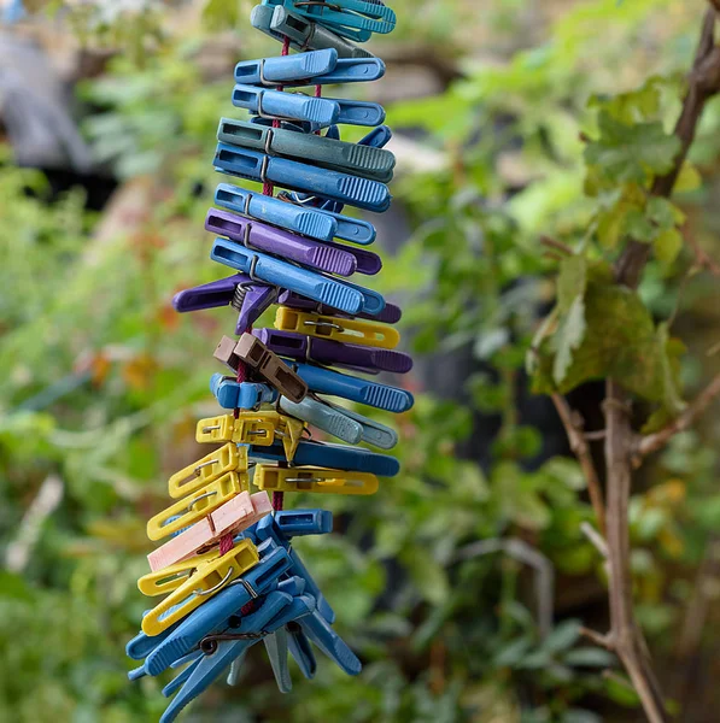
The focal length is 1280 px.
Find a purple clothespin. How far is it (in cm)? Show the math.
Pixel: (333, 352)
Opposite edges: (255, 335), (411, 366)
Size in pixels = √((411 - 255)² + (366 - 335)²) = 159 px
Real size ≈ 7.3 cm
Distance = focal length × real size / size in pixels = 1280 × 7.3 / 159 = 58.8 cm
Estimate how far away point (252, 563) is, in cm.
53.1
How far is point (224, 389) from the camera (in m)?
0.54
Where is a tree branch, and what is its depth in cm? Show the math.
Pixel: (583, 457)
Opposite edges: (560, 394), (604, 533)
Size in pixels = √((604 - 560)² + (533 - 394)²) = 146 px
Real size ≈ 8.3 cm
Distance = focal length × real size / size in pixels = 1280 × 8.3 / 146 = 72.8 cm
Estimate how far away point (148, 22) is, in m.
0.80
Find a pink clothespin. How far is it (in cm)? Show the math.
Pixel: (212, 529)
Opposite edges: (150, 564), (268, 498)
Size in pixels = √((268 - 150)² + (564 - 498)²) = 135 px
Real size ≈ 5.6 cm
Distance = focal length × real size / size in pixels = 1280 × 5.6 / 135 = 53.1 cm
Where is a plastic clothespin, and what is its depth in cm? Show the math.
Pixel: (310, 148)
Opposite edges: (218, 128), (393, 168)
Size in pixels = √((393 - 218)² + (168 - 128)²) = 180 px
Real size ≈ 7.7 cm
Distance = focal length × real size / size in pixels = 1280 × 7.7 / 180 = 54.8 cm
